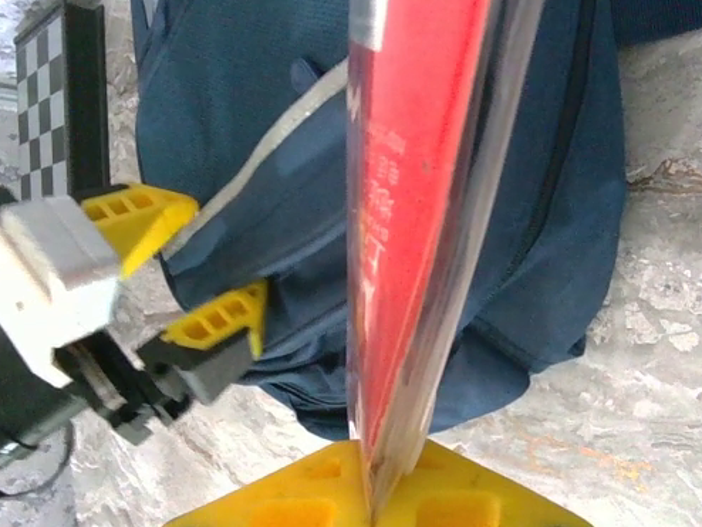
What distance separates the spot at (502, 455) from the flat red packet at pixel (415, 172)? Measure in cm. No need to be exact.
28 cm

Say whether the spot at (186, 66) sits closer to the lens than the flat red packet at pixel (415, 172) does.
No

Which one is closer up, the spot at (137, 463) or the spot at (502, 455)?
The spot at (502, 455)

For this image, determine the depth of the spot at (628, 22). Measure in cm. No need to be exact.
25 cm

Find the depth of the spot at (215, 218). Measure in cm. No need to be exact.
29 cm

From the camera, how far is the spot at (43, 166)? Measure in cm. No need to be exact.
67 cm

